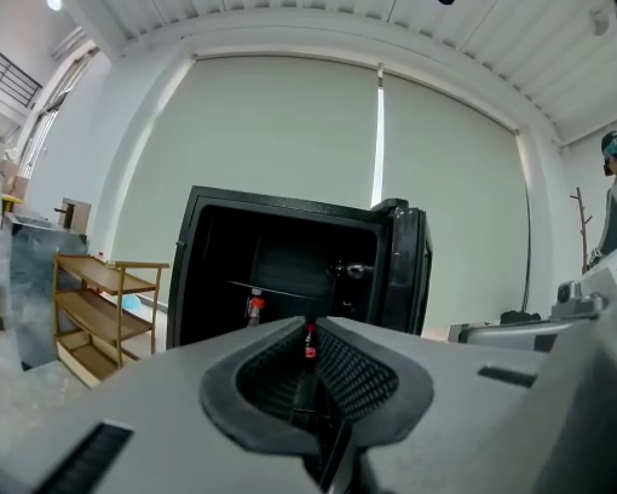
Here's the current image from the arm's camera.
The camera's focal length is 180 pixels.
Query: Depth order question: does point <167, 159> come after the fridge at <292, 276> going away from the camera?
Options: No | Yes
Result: Yes
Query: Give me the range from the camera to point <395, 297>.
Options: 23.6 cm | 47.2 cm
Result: 23.6 cm
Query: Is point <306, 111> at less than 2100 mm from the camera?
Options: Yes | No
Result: Yes
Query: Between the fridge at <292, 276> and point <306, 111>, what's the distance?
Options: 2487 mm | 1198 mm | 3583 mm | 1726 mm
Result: 1198 mm
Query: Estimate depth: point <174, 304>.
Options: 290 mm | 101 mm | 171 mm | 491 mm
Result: 290 mm
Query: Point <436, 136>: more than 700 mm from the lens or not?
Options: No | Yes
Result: Yes
